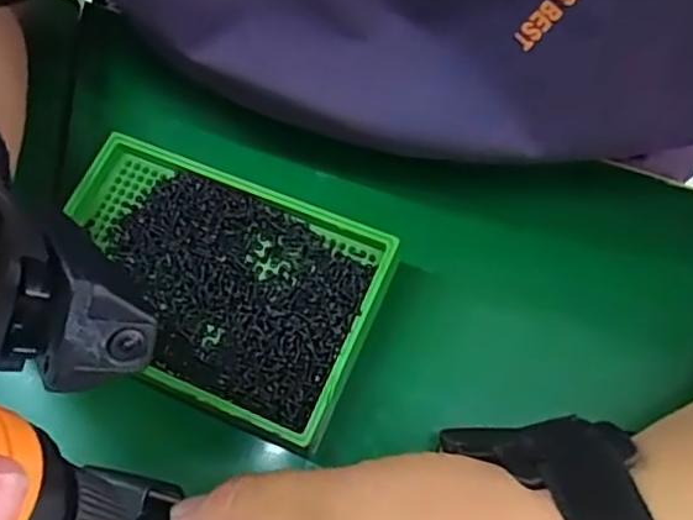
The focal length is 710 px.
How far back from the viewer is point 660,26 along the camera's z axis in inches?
8.42

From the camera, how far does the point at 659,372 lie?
0.982 feet

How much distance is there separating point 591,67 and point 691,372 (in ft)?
0.452

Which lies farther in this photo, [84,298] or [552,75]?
[552,75]

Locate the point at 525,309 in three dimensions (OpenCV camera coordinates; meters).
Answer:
(0.078, 0.022, 0.315)

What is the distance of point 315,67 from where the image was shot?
280mm

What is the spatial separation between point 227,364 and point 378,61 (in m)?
0.131

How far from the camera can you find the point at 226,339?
0.279m

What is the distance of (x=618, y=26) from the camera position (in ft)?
0.730

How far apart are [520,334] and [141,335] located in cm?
17.5

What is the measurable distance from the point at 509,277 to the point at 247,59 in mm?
147

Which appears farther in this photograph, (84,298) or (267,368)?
(267,368)

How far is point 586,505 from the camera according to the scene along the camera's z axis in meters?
0.190

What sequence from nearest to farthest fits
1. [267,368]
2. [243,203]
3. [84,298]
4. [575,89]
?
[84,298] → [575,89] → [267,368] → [243,203]

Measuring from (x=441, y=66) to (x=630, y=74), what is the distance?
0.067m

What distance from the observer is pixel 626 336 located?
306 mm

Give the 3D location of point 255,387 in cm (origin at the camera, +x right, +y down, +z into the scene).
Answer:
(-3.5, 4.9, 27.1)

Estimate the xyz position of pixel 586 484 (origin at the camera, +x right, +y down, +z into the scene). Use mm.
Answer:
(64, 60, 195)

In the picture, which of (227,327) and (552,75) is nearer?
(552,75)

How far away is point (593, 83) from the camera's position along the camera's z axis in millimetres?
241

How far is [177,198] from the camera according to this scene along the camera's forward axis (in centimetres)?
30.2

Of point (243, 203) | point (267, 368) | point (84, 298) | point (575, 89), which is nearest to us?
point (84, 298)

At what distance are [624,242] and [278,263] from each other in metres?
0.156
